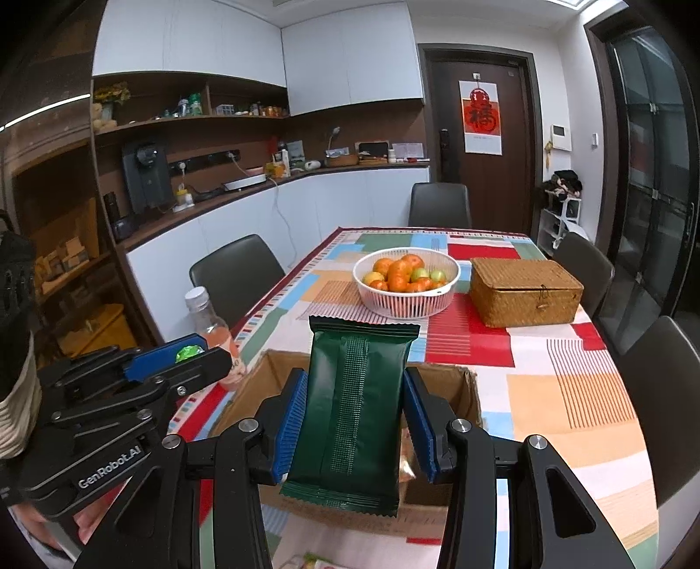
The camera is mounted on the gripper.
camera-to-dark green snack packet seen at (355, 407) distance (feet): 0.4
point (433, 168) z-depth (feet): 6.2
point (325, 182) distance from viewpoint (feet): 6.4
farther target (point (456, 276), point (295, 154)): point (295, 154)
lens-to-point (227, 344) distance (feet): 1.3
